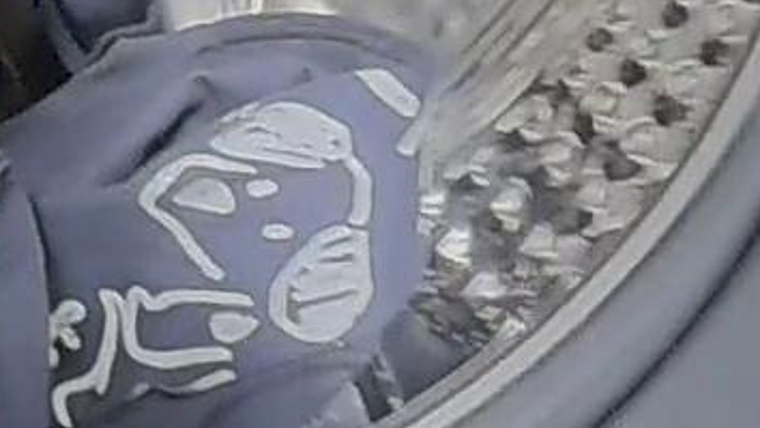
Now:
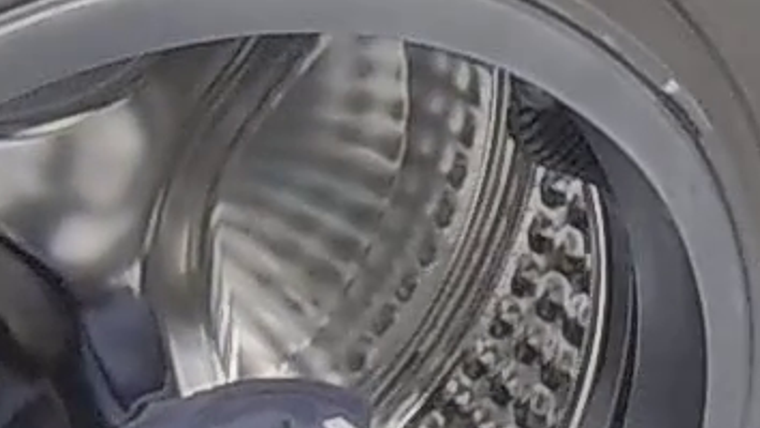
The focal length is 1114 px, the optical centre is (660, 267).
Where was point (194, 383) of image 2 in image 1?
[187, 17]
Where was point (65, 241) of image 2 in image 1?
out of view
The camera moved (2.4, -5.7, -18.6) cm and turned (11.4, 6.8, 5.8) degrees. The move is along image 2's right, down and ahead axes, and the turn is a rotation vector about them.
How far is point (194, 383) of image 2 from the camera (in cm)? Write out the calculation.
Same point in image 1: (187, 17)
Lens distortion: too large to triangulate
Estimated depth ≈ 55.4 cm
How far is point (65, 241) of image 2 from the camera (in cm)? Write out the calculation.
Same point in image 1: out of view, so can't triangulate
Estimated depth ≈ 48.1 cm
